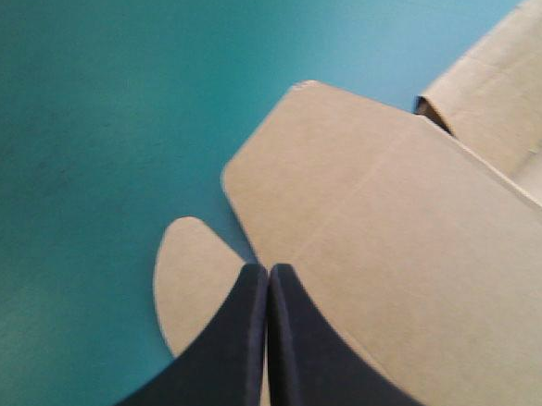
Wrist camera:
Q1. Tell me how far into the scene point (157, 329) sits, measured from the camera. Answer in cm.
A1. 39.4 cm.

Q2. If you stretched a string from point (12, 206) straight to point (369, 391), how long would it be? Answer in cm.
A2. 46.1 cm.

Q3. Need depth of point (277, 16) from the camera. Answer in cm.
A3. 51.3 cm.

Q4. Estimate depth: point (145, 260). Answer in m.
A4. 0.417 m.

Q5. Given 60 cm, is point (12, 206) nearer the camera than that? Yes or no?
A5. Yes.

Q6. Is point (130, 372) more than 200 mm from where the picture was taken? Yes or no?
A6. Yes.

